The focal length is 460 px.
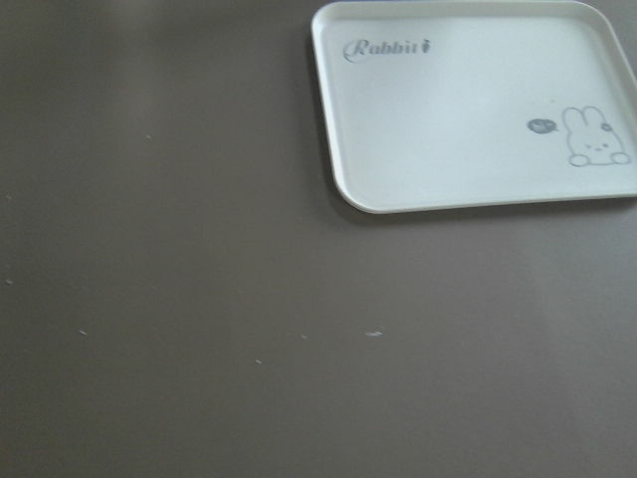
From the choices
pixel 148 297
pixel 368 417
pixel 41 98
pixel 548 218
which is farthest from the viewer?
pixel 41 98

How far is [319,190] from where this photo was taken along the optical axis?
15.87 inches

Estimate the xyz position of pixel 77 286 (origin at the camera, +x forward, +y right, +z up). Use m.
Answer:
(0.368, -0.192, -0.035)

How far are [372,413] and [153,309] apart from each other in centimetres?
18.4

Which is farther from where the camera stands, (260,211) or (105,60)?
(105,60)

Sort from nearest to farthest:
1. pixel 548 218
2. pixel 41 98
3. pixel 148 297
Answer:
pixel 148 297
pixel 548 218
pixel 41 98

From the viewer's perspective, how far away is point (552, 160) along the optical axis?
41.7 cm

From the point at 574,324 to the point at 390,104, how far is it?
0.812ft

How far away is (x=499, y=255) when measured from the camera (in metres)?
0.382

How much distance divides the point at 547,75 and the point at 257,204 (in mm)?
314

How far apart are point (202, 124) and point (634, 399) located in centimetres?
41.7

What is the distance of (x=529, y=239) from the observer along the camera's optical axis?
1.269 ft

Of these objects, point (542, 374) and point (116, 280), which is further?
point (116, 280)

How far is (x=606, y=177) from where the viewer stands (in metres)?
0.410

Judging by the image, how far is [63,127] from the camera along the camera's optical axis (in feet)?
1.398

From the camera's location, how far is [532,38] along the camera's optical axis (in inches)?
18.64

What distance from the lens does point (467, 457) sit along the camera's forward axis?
1.059 ft

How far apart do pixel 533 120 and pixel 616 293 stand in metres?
0.171

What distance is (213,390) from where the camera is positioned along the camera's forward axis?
33.9 centimetres

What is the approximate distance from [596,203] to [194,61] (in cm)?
39.6

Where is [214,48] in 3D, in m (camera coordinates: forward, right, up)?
(0.464, -0.105, 0.194)

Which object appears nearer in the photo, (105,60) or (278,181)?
(278,181)

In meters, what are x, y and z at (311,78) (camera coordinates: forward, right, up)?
(0.451, -0.008, 0.159)
